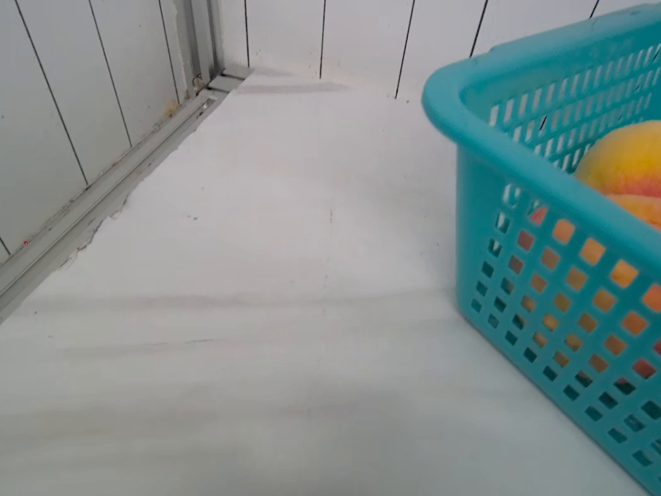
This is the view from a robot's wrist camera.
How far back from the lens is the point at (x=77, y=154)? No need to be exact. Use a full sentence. In camera coordinates, the point at (x=77, y=154) has a depth of 33cm.
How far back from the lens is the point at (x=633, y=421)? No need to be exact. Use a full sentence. In camera coordinates, the point at (x=633, y=421) has a depth of 16cm.
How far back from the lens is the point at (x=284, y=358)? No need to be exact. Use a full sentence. In camera coordinates, the point at (x=284, y=358) has a depth of 19cm.
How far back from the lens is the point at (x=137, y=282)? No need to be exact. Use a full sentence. In camera coordinates, the point at (x=137, y=282) has a depth of 22cm.
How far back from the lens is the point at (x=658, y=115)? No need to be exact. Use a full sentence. In camera coordinates, the point at (x=658, y=115) has a depth of 28cm.
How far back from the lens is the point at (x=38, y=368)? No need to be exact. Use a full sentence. In camera coordinates, the point at (x=38, y=368) has a depth of 18cm.
